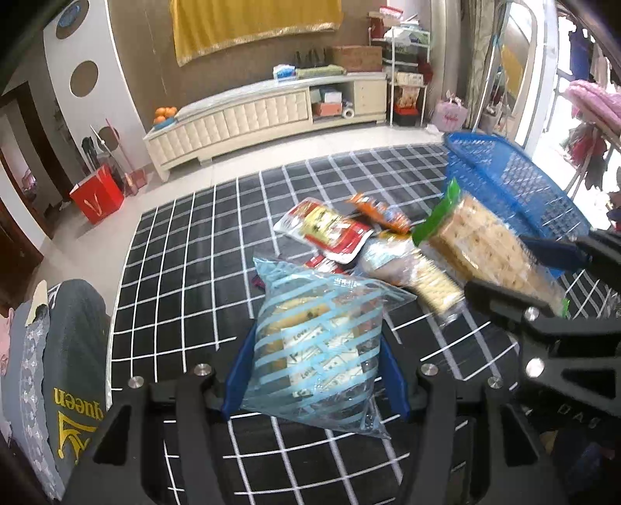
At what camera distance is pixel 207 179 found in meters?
1.31

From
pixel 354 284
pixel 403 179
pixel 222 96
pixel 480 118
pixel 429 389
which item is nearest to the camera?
pixel 429 389

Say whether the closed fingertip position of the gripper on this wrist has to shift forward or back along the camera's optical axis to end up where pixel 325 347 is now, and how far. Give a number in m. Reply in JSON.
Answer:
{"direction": "back", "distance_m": 0.041}

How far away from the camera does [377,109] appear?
4.865ft

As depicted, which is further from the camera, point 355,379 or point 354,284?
point 354,284

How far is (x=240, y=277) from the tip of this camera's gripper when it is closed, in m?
0.21

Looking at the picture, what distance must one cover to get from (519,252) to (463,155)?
0.20m

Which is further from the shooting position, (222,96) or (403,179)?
(222,96)

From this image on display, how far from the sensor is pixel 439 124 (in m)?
1.46

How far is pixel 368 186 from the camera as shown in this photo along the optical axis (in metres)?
0.41

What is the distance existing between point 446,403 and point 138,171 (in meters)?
2.22

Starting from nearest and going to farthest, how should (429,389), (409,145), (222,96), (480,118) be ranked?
(429,389) → (409,145) → (222,96) → (480,118)

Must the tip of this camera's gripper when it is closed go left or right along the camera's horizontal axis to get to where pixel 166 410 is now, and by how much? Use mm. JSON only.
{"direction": "left", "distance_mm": 50}

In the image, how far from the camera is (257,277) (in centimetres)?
31.3

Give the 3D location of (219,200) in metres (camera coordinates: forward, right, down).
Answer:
(0.433, -0.186, -0.118)

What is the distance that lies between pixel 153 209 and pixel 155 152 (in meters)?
1.21

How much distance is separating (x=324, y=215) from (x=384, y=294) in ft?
0.85

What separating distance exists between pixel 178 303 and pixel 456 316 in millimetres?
375

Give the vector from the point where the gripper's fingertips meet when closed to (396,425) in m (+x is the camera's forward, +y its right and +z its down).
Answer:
(0.058, 0.084, 0.133)

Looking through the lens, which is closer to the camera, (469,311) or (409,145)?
(469,311)

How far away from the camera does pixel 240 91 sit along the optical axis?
1.21m

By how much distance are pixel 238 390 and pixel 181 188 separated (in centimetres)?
156.0

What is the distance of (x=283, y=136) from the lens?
1.47 metres

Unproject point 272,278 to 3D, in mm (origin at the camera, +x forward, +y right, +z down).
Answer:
(110, -20, 8)

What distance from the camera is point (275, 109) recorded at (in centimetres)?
130.7

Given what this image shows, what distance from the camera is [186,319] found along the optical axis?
11.20 inches

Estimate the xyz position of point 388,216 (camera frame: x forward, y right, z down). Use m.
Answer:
(0.332, 0.108, -0.064)
